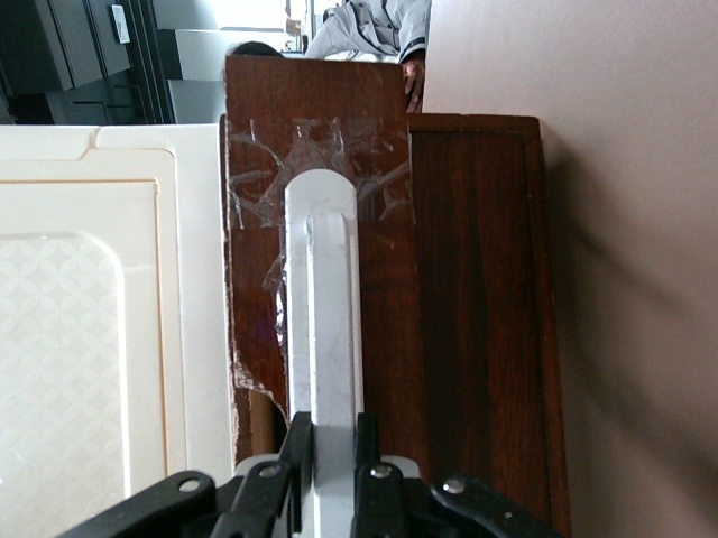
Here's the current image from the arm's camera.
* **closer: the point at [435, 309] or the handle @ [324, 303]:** the handle @ [324, 303]
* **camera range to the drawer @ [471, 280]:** 282 millimeters
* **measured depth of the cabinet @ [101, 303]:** 261 millimeters
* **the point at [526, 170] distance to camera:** 292 millimeters
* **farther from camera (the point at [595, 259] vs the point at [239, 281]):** the point at [595, 259]
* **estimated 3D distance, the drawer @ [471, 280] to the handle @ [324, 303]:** 159 millimeters
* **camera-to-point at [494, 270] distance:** 284 millimeters
